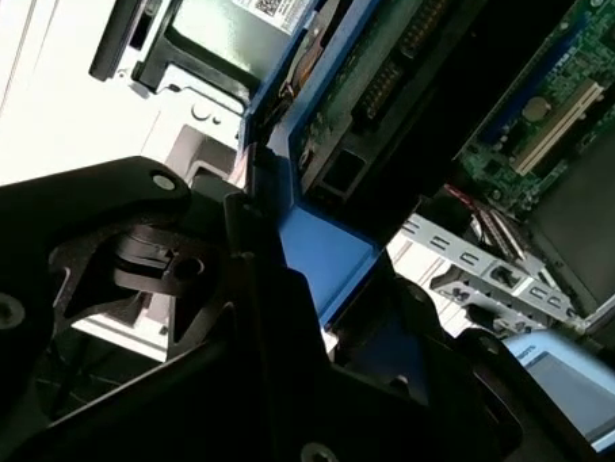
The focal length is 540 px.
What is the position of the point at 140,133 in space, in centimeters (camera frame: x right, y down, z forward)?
(-14.3, -8.4, 45.1)

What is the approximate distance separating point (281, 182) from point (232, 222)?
0.034 m

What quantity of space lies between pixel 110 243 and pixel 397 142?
0.218 ft

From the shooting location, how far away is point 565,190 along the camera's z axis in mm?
456

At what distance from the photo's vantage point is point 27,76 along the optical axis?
0.420m

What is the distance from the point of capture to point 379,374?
0.112m

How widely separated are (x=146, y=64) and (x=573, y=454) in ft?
0.769

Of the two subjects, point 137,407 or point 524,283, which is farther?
point 524,283

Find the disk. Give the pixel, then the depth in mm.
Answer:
[333,258], 130 mm

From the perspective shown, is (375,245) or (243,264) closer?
(243,264)

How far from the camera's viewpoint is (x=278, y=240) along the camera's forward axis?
0.361 feet

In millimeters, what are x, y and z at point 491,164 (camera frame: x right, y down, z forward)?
(152, -55, 457)

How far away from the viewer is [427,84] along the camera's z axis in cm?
11.8

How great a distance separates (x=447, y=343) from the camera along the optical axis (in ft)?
0.401

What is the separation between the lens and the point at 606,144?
0.440 m

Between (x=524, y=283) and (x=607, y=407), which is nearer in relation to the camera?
(x=524, y=283)

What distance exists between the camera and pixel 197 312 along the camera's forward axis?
11.0 centimetres
